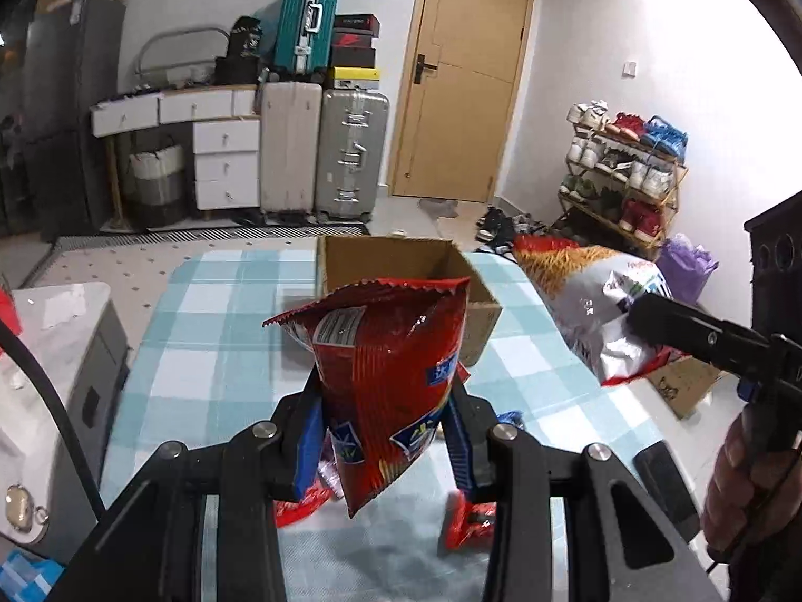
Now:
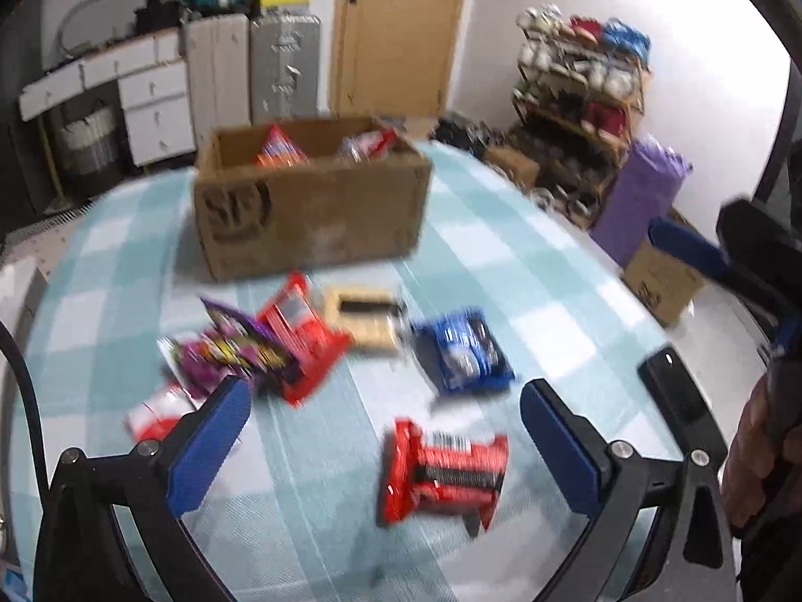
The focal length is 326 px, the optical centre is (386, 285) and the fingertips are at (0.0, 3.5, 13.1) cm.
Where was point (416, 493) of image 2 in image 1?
[470, 529]
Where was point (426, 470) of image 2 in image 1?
[477, 516]
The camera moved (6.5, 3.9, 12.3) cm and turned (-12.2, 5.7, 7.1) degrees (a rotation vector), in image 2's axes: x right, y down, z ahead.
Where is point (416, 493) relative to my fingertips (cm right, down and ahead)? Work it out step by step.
Match in image 1: (470, 529)
Lens distortion: too large to triangulate
Depth ~ 16.7 cm
Right of the camera ~ 1.8 cm
Down from the camera ~ 12.6 cm
Offset = (right, down, depth) - fingertips = (1.8, 12.6, 16.7) - (0.0, 3.5, 13.1) = (1.8, 9.1, 3.6) cm
Between the fingers? no
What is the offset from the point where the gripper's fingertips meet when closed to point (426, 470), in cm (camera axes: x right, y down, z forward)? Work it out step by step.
Match in image 1: (477, 516)
Lens distortion: too large to triangulate
Depth ~ 17.0 cm
Right of the camera ~ 2.4 cm
Down from the camera ~ 11.0 cm
Offset = (right, down, depth) - fingertips = (2.4, 11.0, 17.0) - (0.0, 3.5, 13.1) = (2.4, 7.5, 3.9) cm
Between the fingers? no
